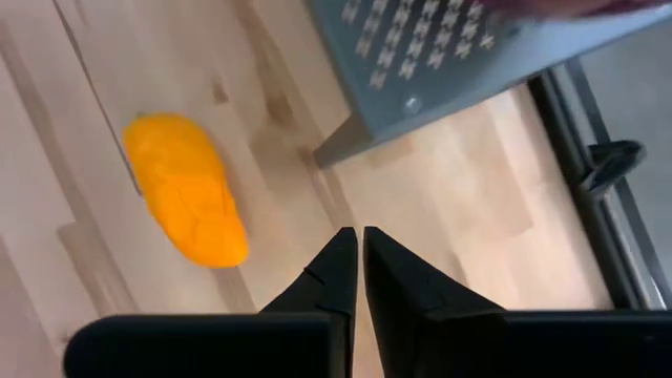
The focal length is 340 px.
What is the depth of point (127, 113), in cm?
25.1
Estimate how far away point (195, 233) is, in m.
0.216
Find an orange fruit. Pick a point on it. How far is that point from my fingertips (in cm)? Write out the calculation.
Where the fingertips would meet: pixel (367, 245), depth ≈ 10.9 cm
Orange fruit: pixel (179, 167), depth ≈ 21.3 cm
Forward = object depth − fingertip depth = 21.3 − 10.9 = 10.4 cm
Right of the fingertips ≈ -10.7 cm
Down from the fingertips ≈ -3.1 cm
Straight-line distance = √(forward² + right² + down²) = √(10.4² + (-10.7)² + (-3.1)²) = 15.2 cm
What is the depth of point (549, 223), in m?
0.332
